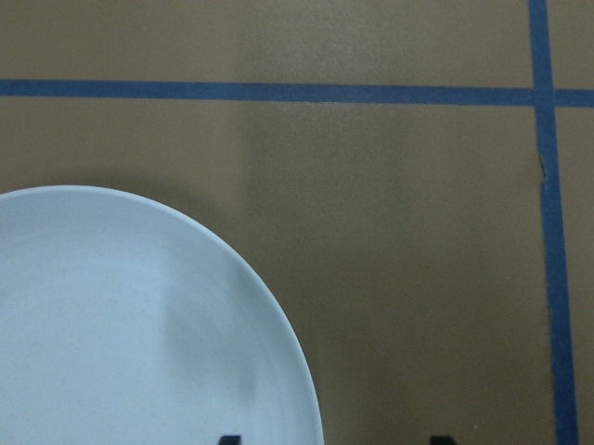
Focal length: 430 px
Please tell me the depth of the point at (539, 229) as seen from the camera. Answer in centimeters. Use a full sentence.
The range from the camera to the point at (539, 229) is 21.0 cm.
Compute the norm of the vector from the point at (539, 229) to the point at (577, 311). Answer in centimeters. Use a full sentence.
Taking depth into account, the point at (539, 229) and the point at (577, 311) are 4.2 cm apart.
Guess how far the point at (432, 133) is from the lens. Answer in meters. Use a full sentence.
The point at (432, 133) sits 0.220 m from the camera.
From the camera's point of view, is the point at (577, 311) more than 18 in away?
no
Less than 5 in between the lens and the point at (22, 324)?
no
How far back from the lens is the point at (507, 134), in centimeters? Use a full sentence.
From the viewpoint of this photo, the point at (507, 134) is 21.9 cm away.
